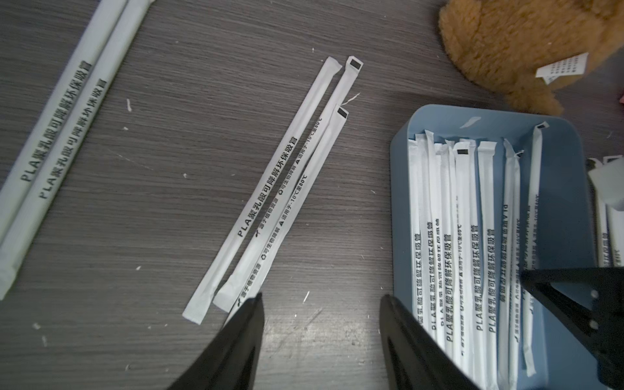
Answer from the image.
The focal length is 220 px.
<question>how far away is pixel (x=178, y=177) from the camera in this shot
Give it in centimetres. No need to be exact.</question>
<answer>18 centimetres</answer>
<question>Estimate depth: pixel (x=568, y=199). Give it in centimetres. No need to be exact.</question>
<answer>21 centimetres</answer>
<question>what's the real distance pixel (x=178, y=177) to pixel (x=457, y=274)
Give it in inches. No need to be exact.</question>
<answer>10 inches</answer>
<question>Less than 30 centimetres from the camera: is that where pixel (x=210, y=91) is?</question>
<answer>Yes</answer>
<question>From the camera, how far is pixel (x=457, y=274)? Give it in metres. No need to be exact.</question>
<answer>0.20 metres</answer>
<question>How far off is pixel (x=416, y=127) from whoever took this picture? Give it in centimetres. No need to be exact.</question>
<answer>20 centimetres</answer>
